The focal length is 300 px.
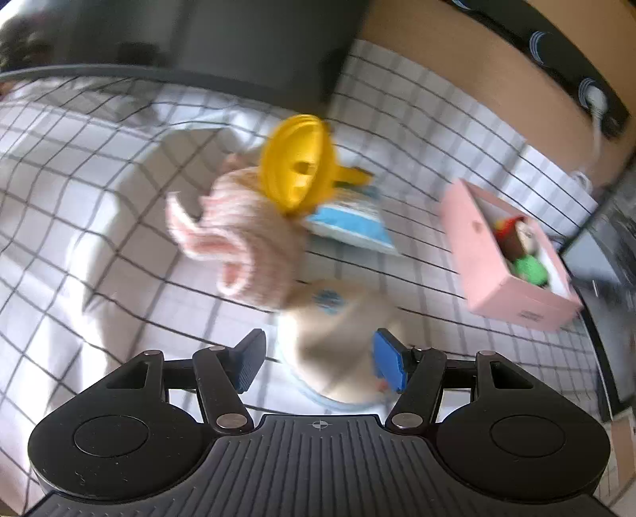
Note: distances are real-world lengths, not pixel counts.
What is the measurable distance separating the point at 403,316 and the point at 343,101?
0.290 metres

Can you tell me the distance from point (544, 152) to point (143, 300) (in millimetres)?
614

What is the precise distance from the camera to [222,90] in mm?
269

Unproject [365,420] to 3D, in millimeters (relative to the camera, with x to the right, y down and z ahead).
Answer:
(11, 36, 63)

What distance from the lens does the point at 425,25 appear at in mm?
297

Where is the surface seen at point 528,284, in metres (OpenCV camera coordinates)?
(0.230, 0.018, 0.269)

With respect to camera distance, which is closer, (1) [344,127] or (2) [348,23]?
(2) [348,23]

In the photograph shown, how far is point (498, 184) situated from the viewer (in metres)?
0.434

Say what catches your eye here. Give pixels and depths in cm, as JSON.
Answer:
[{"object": "dark bin", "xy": [239, 48], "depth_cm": 24.0}, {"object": "yellow plastic funnel", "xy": [296, 165], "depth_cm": 27.9}, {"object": "white checked cloth", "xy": [80, 199], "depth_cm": 18.4}, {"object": "pink box", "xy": [513, 255], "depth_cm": 36.0}, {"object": "cream plush toy", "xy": [338, 338], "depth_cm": 18.5}, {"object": "blue-and-white packet", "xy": [350, 219], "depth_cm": 27.2}]

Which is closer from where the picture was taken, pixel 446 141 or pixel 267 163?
pixel 267 163

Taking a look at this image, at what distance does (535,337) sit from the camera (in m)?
0.325

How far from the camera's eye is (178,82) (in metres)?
0.260

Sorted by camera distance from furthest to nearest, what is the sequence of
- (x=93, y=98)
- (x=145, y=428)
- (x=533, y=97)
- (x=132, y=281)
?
1. (x=533, y=97)
2. (x=93, y=98)
3. (x=132, y=281)
4. (x=145, y=428)

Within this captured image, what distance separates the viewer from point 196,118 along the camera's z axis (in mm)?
325

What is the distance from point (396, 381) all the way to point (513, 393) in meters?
0.048

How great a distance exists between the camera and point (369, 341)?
18.9cm

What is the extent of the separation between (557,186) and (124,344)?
644mm

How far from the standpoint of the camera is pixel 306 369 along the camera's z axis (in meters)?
0.171
